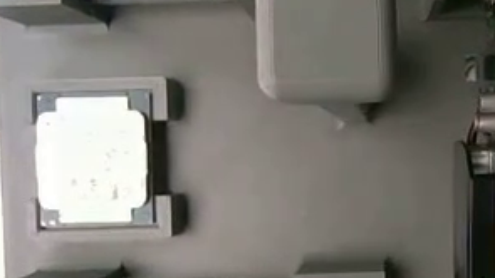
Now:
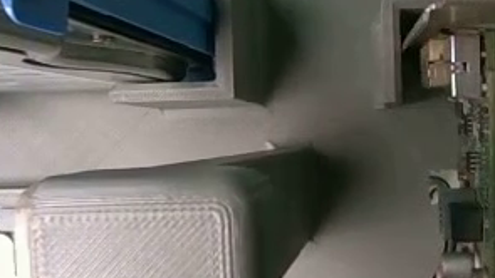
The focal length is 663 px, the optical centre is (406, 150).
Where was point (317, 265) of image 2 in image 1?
[376, 141]
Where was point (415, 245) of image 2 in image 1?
[451, 127]
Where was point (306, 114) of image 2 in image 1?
hidden
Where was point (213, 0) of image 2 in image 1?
out of view
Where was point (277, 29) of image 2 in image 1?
out of view
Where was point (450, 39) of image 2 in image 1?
out of view
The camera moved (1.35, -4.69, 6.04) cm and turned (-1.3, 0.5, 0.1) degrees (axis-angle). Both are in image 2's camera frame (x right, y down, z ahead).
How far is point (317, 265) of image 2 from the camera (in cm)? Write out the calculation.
Match in image 1: (376, 141)
Lens distortion: small
Corrected for the turn = (376, 141) rotated by (1.3, -0.5, -0.1) degrees = (370, 126)
Shift in y = 126 - 265 = -139 px
Pixels from centre = 126 - 150 = -24 px
Depth = (focal length * move down - pixels from centre * move ahead) / shift = (663 * (-4.69) - (-24) * 6.04) / (-139) = (-3109.47 - (-144.96)) / (-139) = -2964.51 / (-139) = 21.3 cm
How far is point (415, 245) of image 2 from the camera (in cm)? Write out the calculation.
Match in image 1: (451, 127)
Lens distortion: small
Corrected for the turn = (451, 127) rotated by (1.3, -0.5, -0.1) degrees = (445, 112)
Shift in y = 112 - 245 = -133 px
Pixels from centre = 112 - 150 = -38 px
Depth = (focal length * move down - pixels from centre * move ahead) / shift = (663 * (-4.69) - (-38) * 6.04) / (-133) = (-3109.47 - (-229.52)) / (-133) = -2879.95 / (-133) = 21.7 cm
